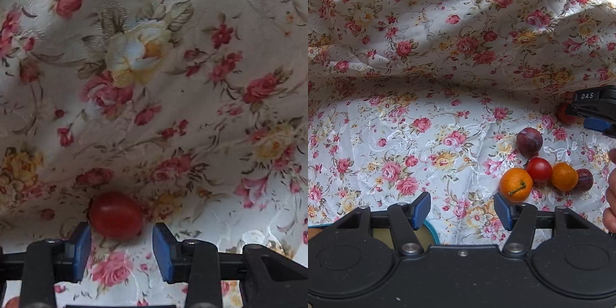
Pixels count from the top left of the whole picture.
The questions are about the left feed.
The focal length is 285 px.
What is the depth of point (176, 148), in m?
0.18
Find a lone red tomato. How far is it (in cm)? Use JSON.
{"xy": [116, 220], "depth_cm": 19.1}
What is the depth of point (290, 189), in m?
0.19
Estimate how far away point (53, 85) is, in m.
0.13
